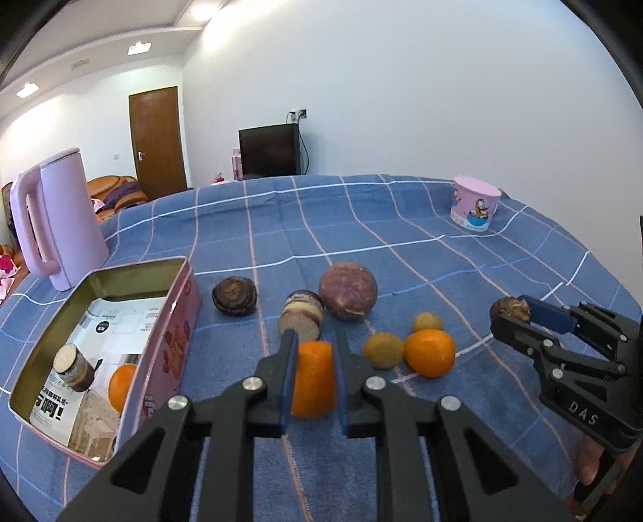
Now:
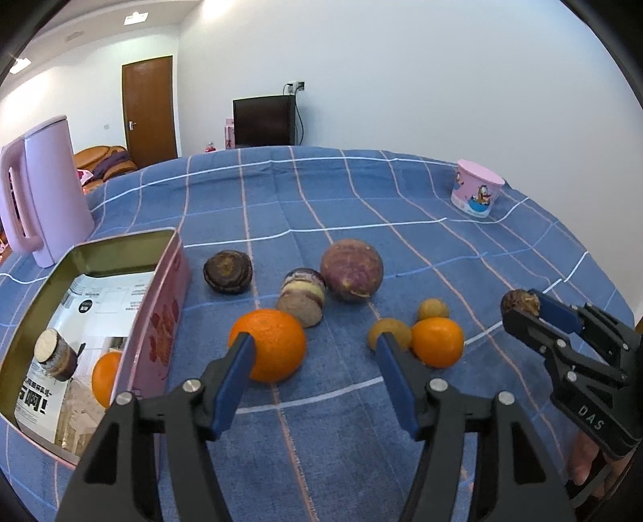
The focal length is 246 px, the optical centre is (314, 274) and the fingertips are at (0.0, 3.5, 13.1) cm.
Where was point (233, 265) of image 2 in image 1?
[239, 289]
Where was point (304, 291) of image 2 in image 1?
[302, 310]
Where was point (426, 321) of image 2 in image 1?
[418, 334]
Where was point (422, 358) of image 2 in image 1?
[414, 369]
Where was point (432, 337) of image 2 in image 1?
[423, 348]
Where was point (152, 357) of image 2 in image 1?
[165, 369]
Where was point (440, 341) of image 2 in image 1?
[431, 352]
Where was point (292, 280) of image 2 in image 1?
[292, 300]
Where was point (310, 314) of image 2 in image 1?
[308, 331]
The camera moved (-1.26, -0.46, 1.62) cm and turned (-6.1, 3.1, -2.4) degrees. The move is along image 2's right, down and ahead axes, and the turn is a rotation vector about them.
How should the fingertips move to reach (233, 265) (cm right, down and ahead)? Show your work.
Same point in image 1: (239, 289)
Lens distortion: small
With the camera's turn undone = (239, 289) rotated by (6.1, -3.1, 2.4) degrees = (224, 259)
Parallax in x = 224 − 233 = -9 px, too small to triangulate
Depth ≈ 19.3 cm
Right of the camera ≈ -6.6 cm
Down from the camera ≈ -0.8 cm
Offset = (right, down, depth) − fingertips = (-6.6, -0.8, 19.3) − (0.0, 3.5, 13.1) = (-6.6, -4.3, 6.2) cm
Between the fingers? no
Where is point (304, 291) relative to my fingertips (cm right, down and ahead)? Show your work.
Same point in image 1: (302, 310)
Lens distortion: small
With the camera's turn undone = (302, 310) rotated by (6.1, -3.1, 2.4) degrees = (288, 283)
Parallax in x = 288 − 304 = -16 px
Pixels from centre = 288 − 314 = -26 px
Depth = (focal length × move right − pixels from centre × move ahead) / parallax = (246 × (-1.26) − (-26) × 1.62) / (-16) = (-309.96 − (-42.12)) / (-16) = -267.84 / (-16) = 16.7 cm
Right of the camera = (x − centre x) × depth / focal length = (304 − 314) × 16.7 / 246 = -0.7 cm
Down from the camera = (y − centre y) × depth / focal length = (291 − 274) × 16.7 / 246 = 1.2 cm
Offset = (right, down, depth) − fingertips = (-0.7, 1.2, 16.7) − (0.0, 3.5, 13.1) = (-0.7, -2.3, 3.6) cm
Between the fingers? no
